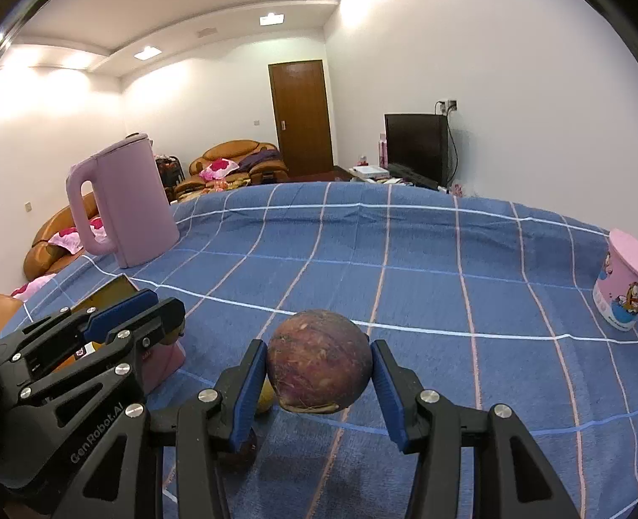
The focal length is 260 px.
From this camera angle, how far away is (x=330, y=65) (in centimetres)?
332.9

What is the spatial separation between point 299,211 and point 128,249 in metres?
0.302

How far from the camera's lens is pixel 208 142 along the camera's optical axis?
363.8 cm

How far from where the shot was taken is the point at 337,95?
11.185 ft

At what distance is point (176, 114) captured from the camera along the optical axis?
129.30 inches

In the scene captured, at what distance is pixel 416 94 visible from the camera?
1557 mm

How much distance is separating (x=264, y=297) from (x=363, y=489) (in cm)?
19.8

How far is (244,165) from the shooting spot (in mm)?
3187

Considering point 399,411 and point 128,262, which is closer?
point 399,411

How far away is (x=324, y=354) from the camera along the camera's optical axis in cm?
9.5

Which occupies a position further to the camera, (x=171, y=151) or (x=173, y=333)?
(x=171, y=151)

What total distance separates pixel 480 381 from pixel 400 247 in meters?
0.186

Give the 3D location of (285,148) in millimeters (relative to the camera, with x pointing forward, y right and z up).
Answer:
(3991, -546, 1845)

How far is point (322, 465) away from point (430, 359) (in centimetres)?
10.8

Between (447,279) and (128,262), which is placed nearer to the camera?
(447,279)

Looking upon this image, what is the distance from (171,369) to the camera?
0.579 feet

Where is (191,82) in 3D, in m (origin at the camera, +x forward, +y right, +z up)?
(3.098, -2.042, 2.925)

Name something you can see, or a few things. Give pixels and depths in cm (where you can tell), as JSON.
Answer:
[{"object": "round purple-brown fruit", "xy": [319, 366], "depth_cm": 9.3}, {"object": "dark small fruit", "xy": [242, 452]}]
